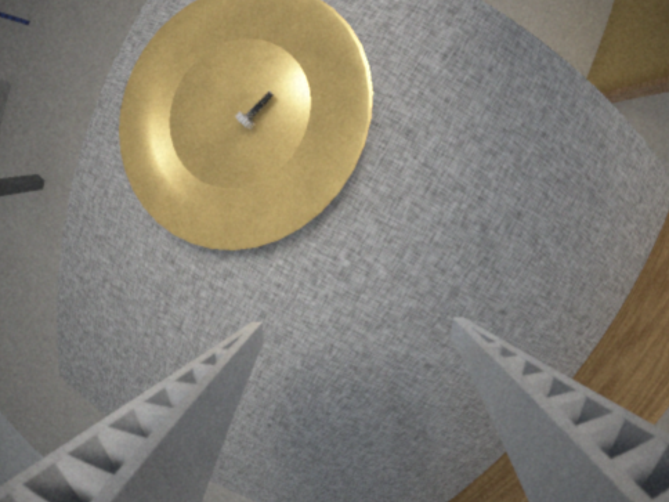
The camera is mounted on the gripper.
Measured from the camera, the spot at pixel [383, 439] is 13.8 inches away.
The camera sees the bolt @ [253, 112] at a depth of 10.2 inches.
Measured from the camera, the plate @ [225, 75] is 10.4 inches away.
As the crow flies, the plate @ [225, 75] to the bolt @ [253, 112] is 2.2 inches.
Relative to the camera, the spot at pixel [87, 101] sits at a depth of 46.0 inches.
